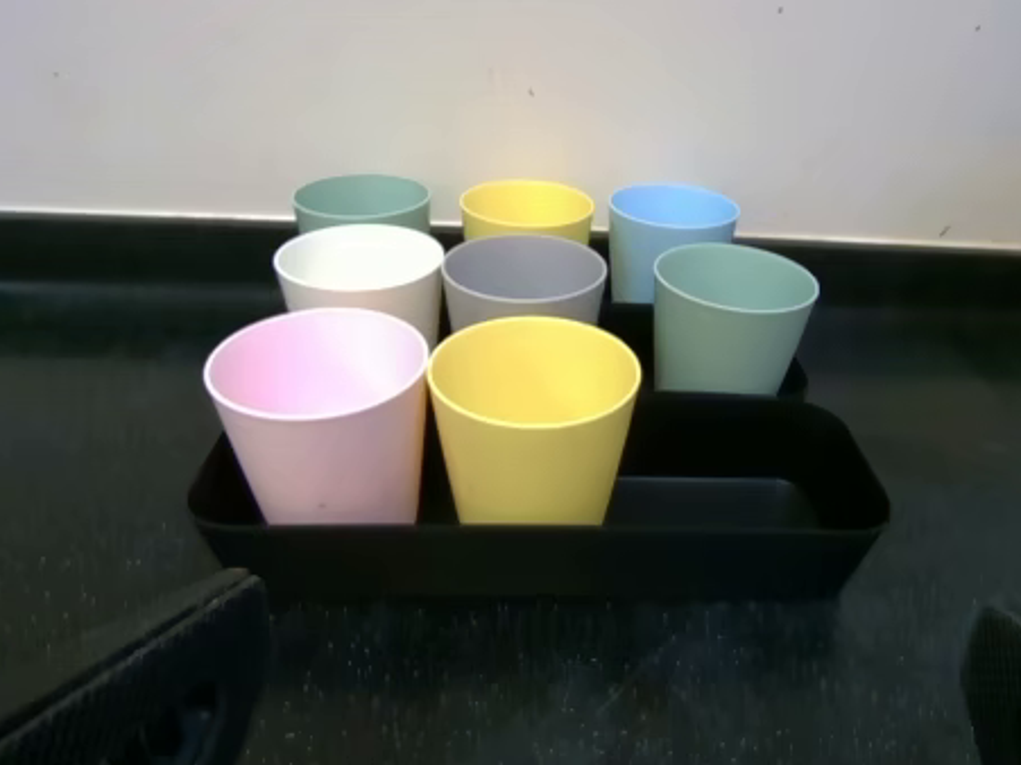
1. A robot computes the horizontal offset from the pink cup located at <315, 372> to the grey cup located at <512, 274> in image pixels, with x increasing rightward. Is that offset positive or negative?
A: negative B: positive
B
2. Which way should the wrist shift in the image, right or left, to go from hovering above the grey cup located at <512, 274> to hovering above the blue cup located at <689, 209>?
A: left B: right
B
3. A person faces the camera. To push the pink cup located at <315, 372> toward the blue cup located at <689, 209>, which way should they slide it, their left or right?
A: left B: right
A
